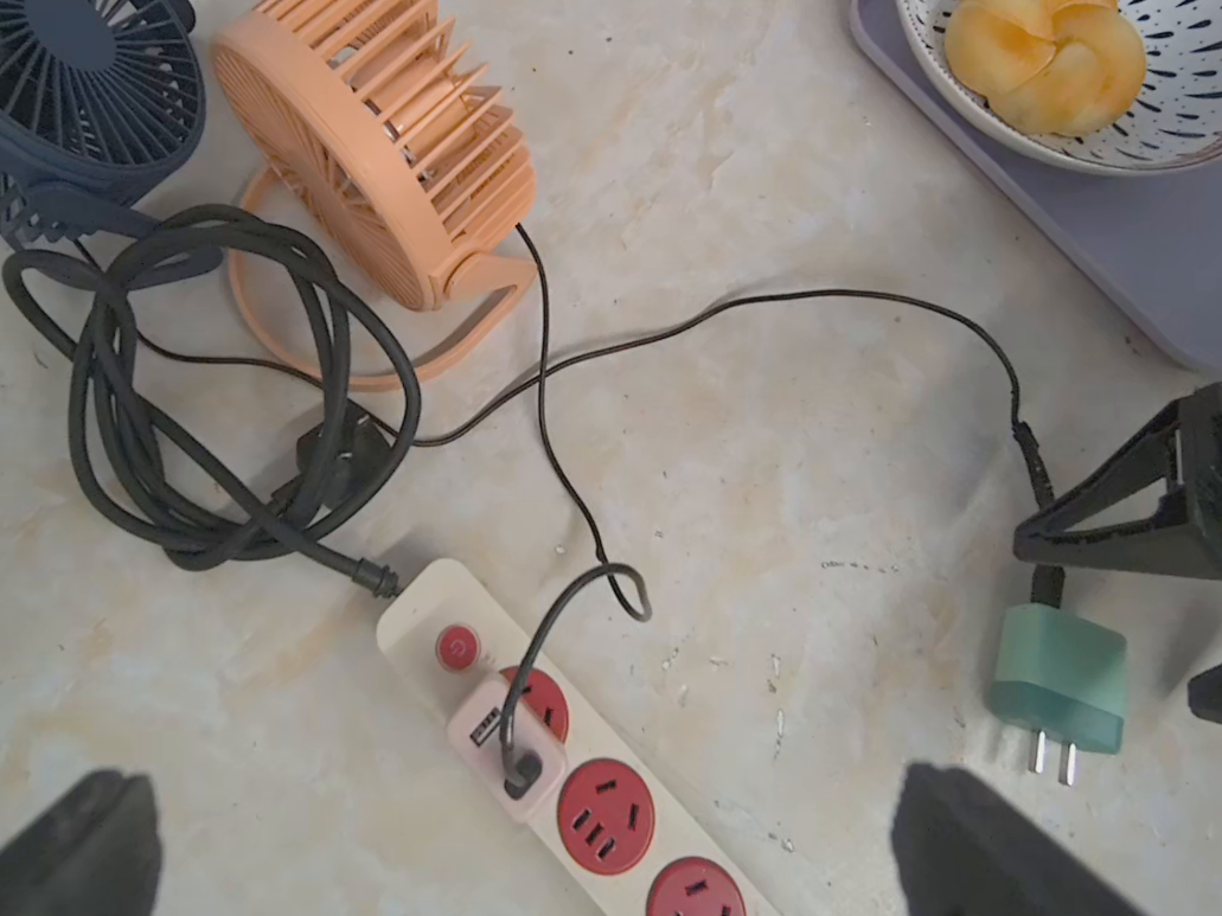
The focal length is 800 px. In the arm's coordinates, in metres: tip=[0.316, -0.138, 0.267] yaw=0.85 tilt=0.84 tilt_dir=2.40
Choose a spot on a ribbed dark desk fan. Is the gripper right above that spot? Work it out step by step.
Ribbed dark desk fan: at (21, 52)
Spot straight below the gripper: (492, 711)
Gap right in the image: about -0.179 m
Gap up in the image: about 0.218 m
Image right, in the arm's axes = (cos(yaw), sin(yaw)) = (cos(0.85), sin(0.85)) = (0.660, 0.751)
Image up, in the arm's axes = (-sin(yaw), cos(yaw)) = (-0.751, 0.660)
Move = gap right * image right + gap up * image up = -0.179 * (0.660, 0.751) + 0.218 * (-0.751, 0.660) = (-0.282, 0.009) m
Target = tip + move = (0.316, -0.138) + (-0.282, 0.009) = (0.034, -0.129) m
Length of the move = sqrt((-0.282)^2 + 0.009^2) = 0.282 m
Lined up (within 0.02 m)? 0.282 >= 0.02, so no
